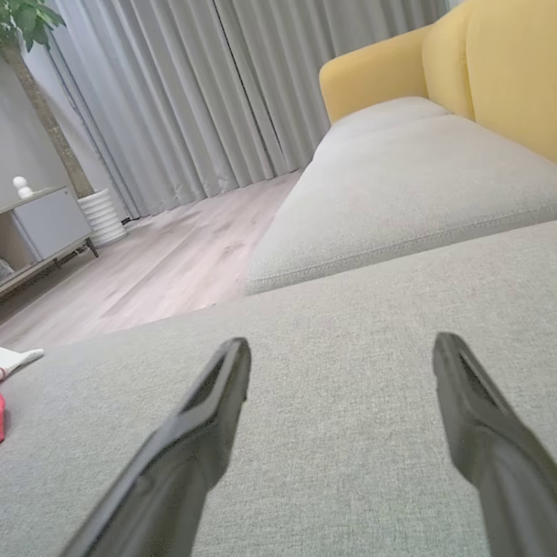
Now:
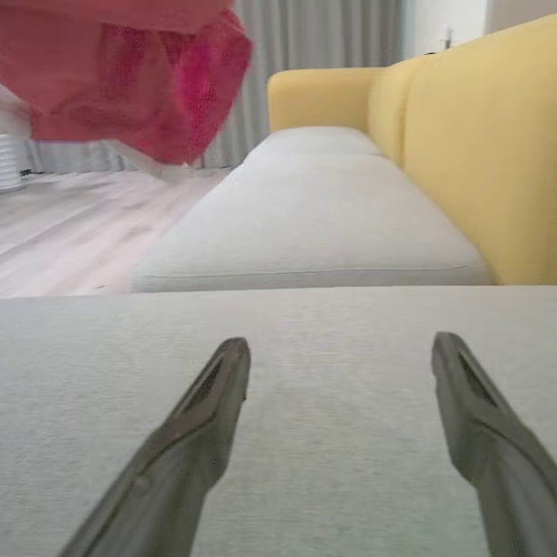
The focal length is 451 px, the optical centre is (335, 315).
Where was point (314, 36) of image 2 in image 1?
[353, 18]
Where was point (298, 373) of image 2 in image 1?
[424, 330]
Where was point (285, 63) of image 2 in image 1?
[330, 53]
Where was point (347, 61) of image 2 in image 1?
[392, 33]
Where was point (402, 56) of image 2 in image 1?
[448, 9]
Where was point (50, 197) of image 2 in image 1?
[151, 237]
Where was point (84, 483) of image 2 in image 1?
[256, 457]
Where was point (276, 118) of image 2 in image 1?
[333, 108]
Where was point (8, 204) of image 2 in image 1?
[118, 251]
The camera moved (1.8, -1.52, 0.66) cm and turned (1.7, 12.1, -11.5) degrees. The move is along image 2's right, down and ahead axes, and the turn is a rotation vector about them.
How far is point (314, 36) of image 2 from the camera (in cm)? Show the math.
Same point in image 1: (353, 18)
Lens distortion: small
Corrected for the turn = (353, 18) rotated by (-1.7, -12.1, 11.5) degrees = (315, 37)
Disparity in x = 315 − 314 = 1 px, too small to triangulate
Depth by eye ≈ 333.7 cm
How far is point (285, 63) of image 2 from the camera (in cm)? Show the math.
Same point in image 1: (330, 53)
Lens distortion: small
Corrected for the turn = (330, 53) rotated by (-1.7, -12.1, 11.5) degrees = (286, 62)
Disparity in x = 286 − 285 = 1 px, too small to triangulate
Depth by eye ≈ 340.4 cm
